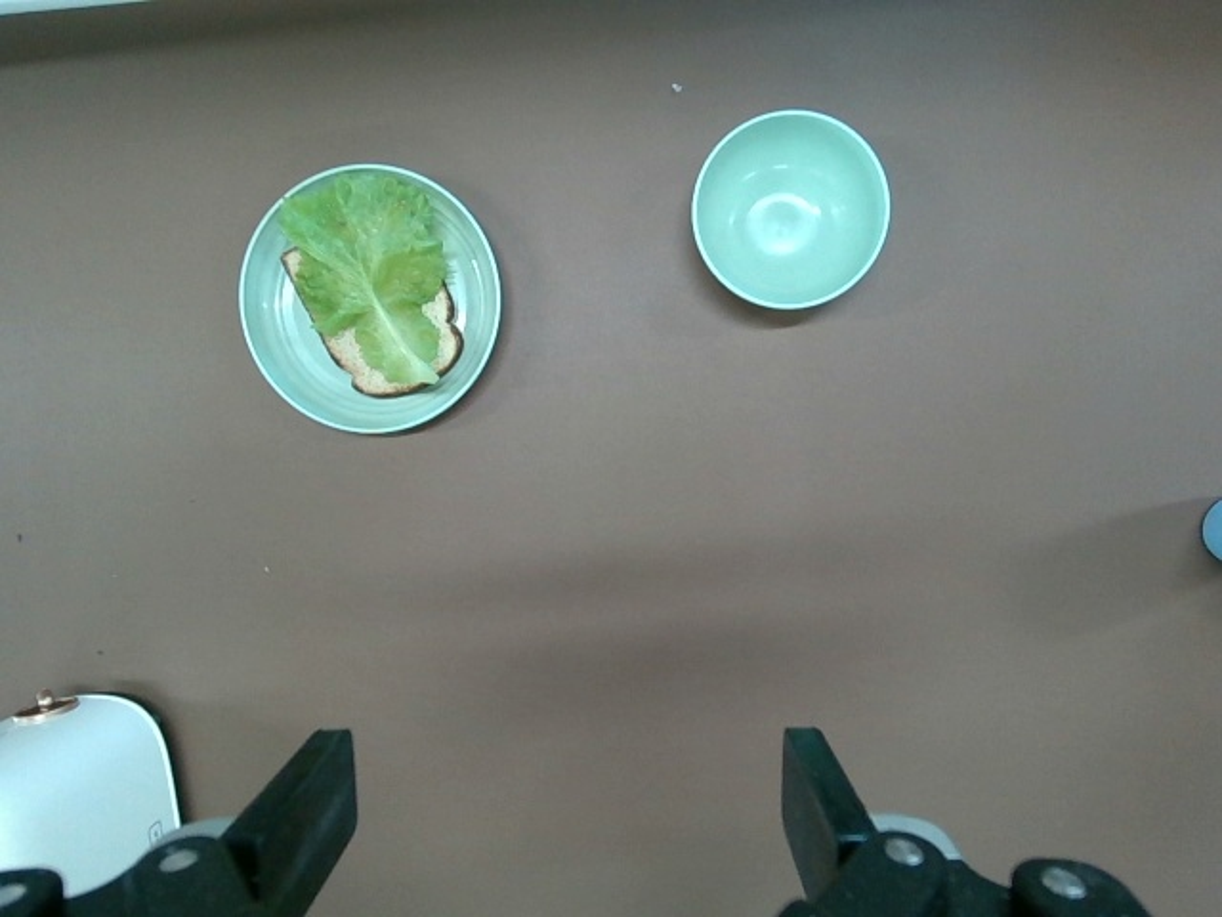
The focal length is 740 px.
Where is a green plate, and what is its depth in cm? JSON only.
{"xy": [291, 354], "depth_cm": 56.6}
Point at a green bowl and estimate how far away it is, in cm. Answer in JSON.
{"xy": [791, 201], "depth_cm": 54.3}
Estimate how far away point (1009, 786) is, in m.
0.584
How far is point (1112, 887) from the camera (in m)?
0.095
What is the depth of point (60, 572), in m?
0.604
